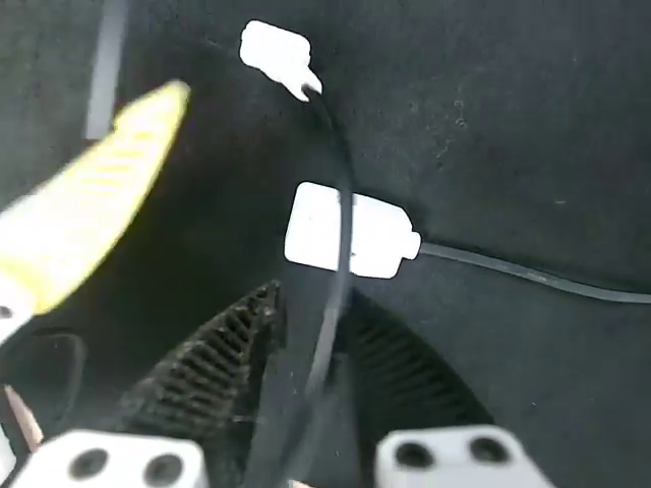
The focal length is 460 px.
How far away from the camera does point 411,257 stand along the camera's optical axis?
0.647 feet

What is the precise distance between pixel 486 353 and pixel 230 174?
0.484 ft

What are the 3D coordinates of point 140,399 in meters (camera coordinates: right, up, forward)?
(-0.033, -0.030, 0.087)

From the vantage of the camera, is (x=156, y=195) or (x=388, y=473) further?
(x=156, y=195)

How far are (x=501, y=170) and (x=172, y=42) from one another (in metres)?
0.140

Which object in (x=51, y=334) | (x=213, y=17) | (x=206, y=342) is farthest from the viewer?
(x=51, y=334)

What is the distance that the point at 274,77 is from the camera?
18.1 cm

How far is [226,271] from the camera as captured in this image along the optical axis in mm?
214

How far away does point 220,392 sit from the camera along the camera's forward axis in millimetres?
92

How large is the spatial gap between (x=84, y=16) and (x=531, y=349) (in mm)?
240

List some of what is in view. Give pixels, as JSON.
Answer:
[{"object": "cord", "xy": [344, 191]}]

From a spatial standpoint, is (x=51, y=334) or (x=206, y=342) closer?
(x=206, y=342)

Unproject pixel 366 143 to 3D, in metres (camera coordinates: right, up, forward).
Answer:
(0.019, 0.038, 0.189)

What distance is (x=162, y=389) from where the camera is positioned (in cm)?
9.0

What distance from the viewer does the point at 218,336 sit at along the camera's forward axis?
0.109 meters

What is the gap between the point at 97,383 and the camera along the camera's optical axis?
24.1cm

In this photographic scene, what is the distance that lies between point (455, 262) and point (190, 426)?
0.152 meters

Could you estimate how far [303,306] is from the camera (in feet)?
0.721
